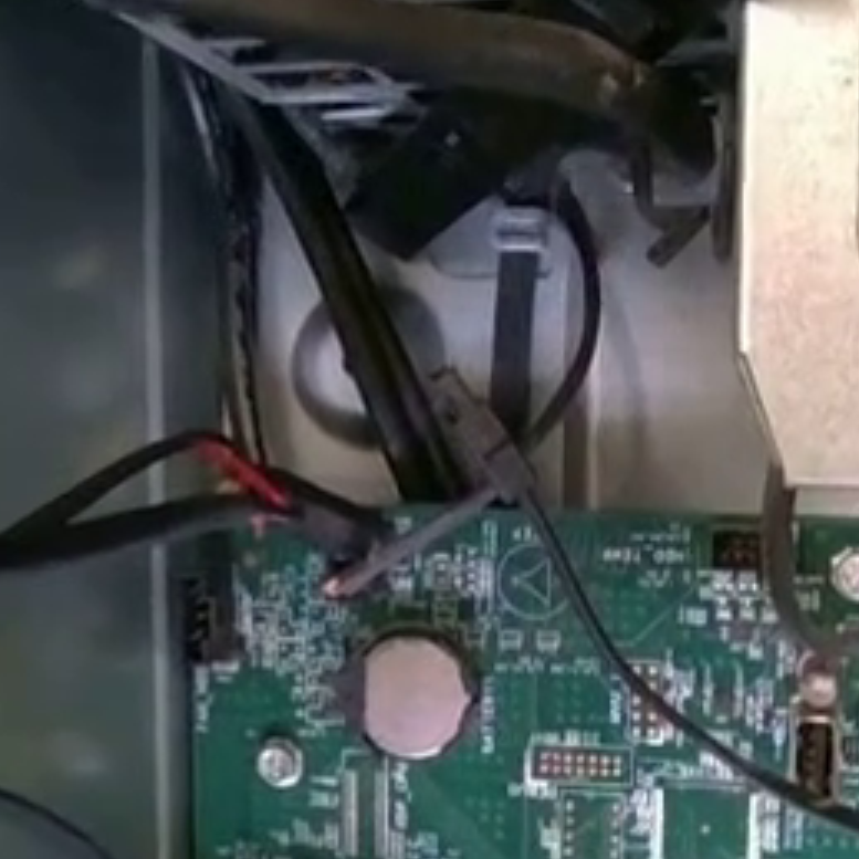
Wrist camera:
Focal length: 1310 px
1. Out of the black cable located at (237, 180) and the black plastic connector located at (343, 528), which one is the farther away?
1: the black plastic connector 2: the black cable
2
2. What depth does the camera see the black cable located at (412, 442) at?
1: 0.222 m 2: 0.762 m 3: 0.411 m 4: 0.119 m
1
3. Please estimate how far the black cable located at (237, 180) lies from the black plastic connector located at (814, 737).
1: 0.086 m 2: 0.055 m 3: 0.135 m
3
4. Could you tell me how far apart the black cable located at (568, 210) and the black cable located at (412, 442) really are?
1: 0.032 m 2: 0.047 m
2
